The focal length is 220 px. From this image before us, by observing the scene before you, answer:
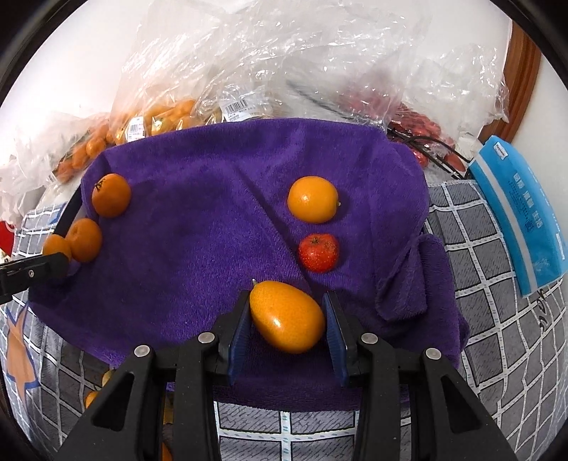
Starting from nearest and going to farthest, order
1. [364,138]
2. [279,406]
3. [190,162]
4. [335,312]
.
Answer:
[279,406], [335,312], [364,138], [190,162]

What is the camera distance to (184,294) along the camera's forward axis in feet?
0.422

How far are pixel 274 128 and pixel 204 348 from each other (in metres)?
0.176

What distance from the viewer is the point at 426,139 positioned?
7.46 inches

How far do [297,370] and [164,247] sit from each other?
0.125 metres

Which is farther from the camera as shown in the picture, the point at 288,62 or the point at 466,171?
the point at 466,171

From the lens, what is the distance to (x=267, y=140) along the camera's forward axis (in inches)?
7.08

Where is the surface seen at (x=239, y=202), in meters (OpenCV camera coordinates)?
(-0.037, -0.029, 0.160)

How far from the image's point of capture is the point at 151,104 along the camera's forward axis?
21.4 centimetres

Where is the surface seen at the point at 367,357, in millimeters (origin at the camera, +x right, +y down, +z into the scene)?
(29, 43, 69)

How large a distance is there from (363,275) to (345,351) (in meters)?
0.068

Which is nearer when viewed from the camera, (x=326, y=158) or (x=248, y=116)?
(x=326, y=158)

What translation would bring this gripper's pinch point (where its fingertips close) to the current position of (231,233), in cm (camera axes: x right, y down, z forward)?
(-4.1, -4.2, 2.1)

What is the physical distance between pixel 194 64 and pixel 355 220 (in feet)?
0.884

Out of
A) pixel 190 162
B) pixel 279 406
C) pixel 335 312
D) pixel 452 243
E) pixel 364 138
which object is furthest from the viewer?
pixel 190 162

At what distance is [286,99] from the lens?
0.197 m

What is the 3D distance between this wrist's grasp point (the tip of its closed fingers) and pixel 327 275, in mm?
28

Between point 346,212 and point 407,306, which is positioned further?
point 346,212

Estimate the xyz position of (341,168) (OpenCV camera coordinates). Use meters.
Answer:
(0.044, -0.061, 0.172)

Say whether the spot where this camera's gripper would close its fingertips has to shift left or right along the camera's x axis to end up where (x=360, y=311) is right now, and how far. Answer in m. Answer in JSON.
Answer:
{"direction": "right", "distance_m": 0.040}

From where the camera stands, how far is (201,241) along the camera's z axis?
14.9 cm

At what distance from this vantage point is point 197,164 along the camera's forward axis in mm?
189

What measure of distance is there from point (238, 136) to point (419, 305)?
0.192 m

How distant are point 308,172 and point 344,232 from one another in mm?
59

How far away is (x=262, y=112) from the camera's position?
205 millimetres

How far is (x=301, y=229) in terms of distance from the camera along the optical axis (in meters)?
0.148

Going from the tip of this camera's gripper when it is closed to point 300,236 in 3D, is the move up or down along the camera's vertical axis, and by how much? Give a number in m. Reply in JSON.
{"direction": "up", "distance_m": 0.040}
